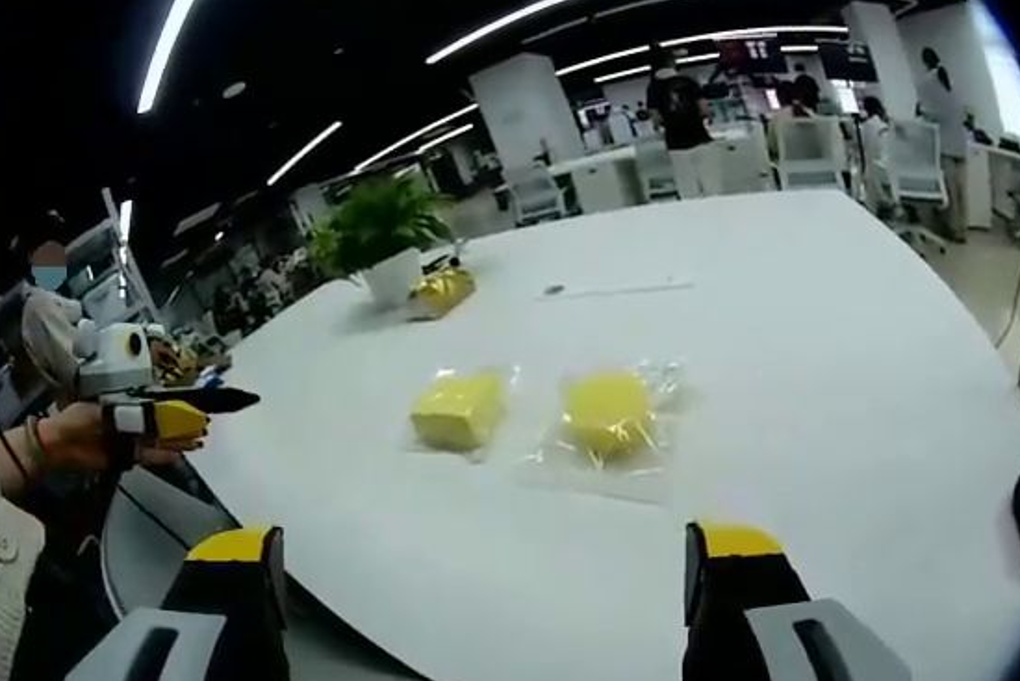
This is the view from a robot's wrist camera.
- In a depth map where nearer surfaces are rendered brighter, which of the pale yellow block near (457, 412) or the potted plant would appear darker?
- the potted plant
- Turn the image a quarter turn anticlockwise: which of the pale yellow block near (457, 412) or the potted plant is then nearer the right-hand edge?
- the pale yellow block
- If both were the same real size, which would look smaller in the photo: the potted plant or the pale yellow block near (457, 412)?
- the potted plant
